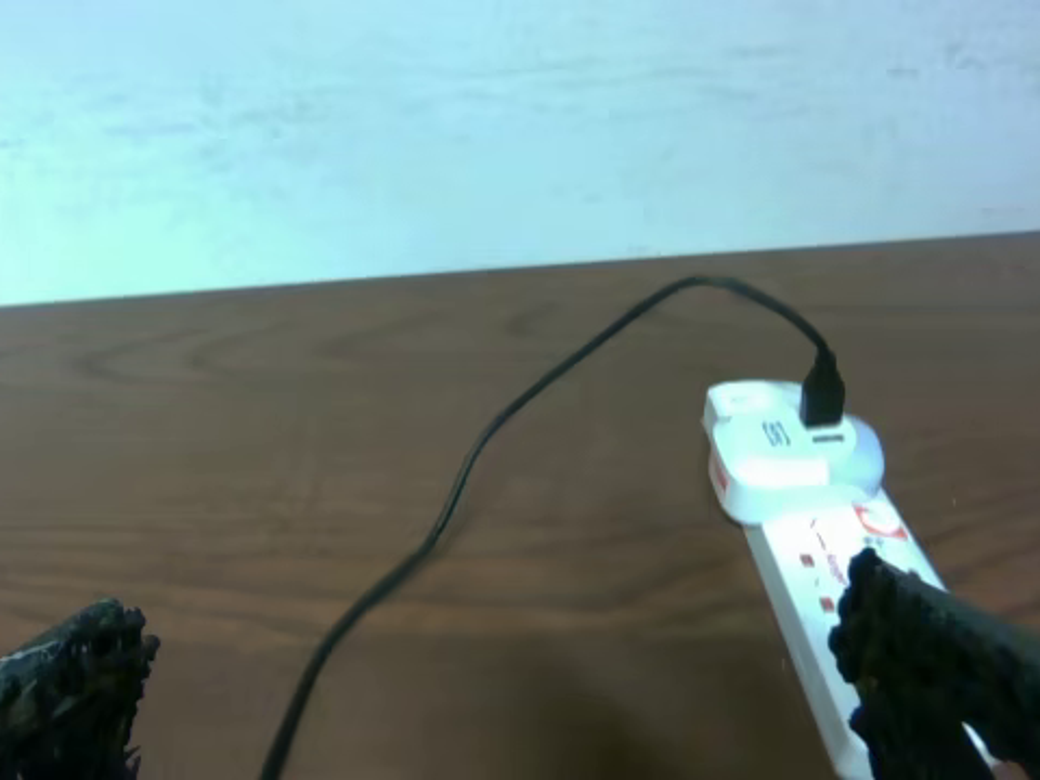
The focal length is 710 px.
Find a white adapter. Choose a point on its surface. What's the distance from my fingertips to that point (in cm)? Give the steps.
Where the fingertips would meet: pixel (462, 644), depth: about 9.5 cm
White adapter: pixel (796, 473), depth: about 29.8 cm
Forward = object depth - fingertip depth = 29.8 - 9.5 = 20.3 cm
Right of the fingertips: about 14.2 cm
Down from the fingertips: about 0.2 cm
Total distance = sqrt(forward^2 + right^2 + down^2) = sqrt(20.3^2 + 14.2^2 + 0.2^2) = 24.8 cm
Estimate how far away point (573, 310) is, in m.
0.528
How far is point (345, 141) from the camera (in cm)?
53.6
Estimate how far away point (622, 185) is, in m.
0.546
